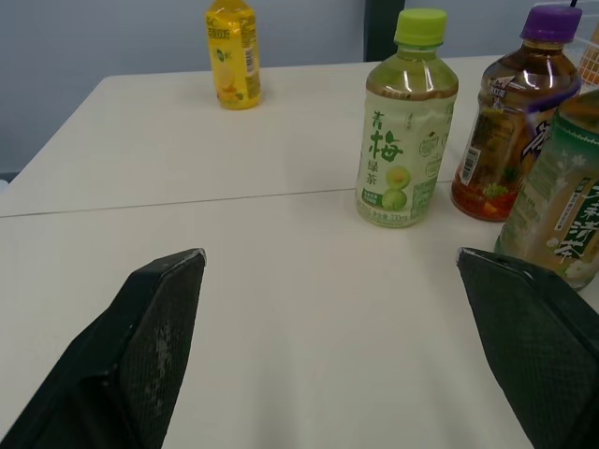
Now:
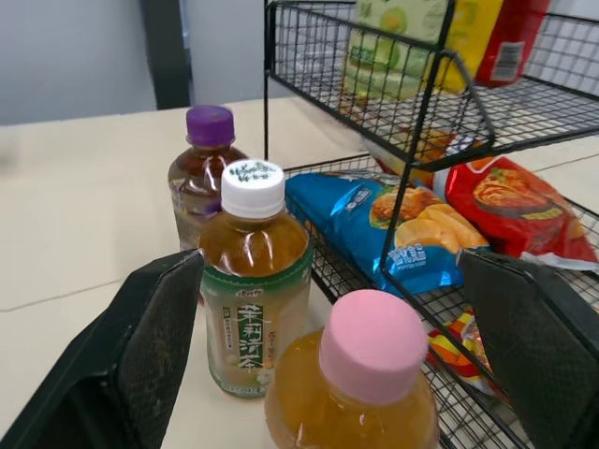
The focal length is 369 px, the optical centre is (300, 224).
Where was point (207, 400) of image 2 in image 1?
hidden
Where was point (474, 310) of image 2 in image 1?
on the gripper
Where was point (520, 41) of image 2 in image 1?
out of view
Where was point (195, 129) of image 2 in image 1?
[541, 23]
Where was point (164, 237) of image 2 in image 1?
hidden
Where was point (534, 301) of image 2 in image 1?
on the gripper
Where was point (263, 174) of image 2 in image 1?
out of view
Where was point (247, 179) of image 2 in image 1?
out of view
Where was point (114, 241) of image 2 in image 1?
hidden
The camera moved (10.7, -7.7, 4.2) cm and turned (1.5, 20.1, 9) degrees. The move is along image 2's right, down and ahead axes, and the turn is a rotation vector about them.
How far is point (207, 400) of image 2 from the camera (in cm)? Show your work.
Same point in image 1: hidden, so can't triangulate
Depth ≈ 21.8 cm
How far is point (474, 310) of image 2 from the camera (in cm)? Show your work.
Same point in image 1: it moves with the camera, so can't triangulate
Depth ≈ 9.3 cm
